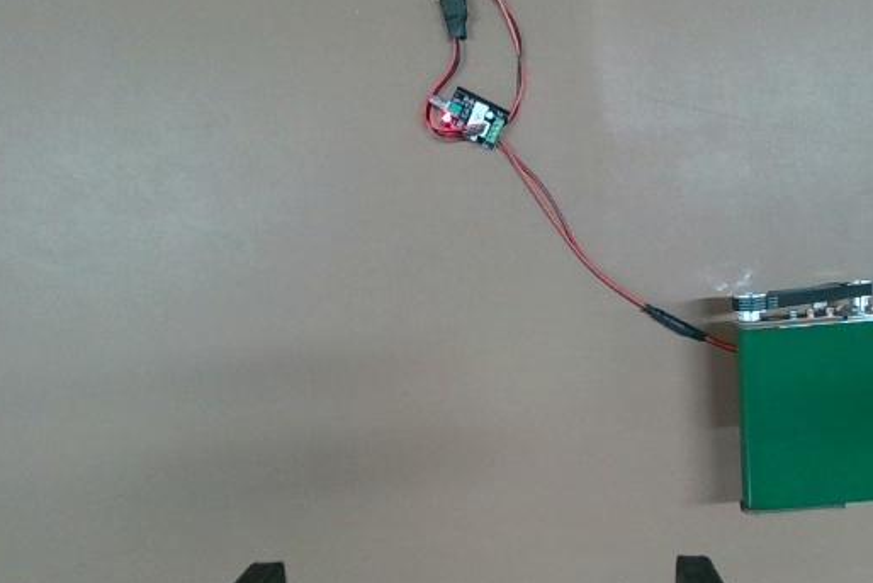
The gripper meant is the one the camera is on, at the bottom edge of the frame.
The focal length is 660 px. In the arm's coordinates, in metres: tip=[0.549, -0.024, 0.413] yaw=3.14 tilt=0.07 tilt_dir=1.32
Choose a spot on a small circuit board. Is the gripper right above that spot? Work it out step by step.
Small circuit board: pixel (471, 116)
Where the gripper would land: (523, 320)
Offset right in the picture ≈ -0.040 m
Offset up in the picture ≈ 0.174 m
Picture right, in the arm's axes = (cos(yaw), sin(yaw)) = (cos(3.14), sin(3.14)) = (-1.000, 0.002)
Picture up, in the arm's axes = (-sin(yaw), cos(yaw)) = (-0.002, -1.000)
Move = offset right · picture right + offset up · picture up = -0.040 · (-1.000, 0.002) + 0.174 · (-0.002, -1.000) = (0.040, -0.174) m
Target = tip + move = (0.549, -0.024) + (0.040, -0.174) = (0.589, -0.198) m
Distance to move = √(0.040² + (-0.174)²) = 0.179 m
Lined up (within 0.02 m)? 0.179 ≥ 0.02, so no
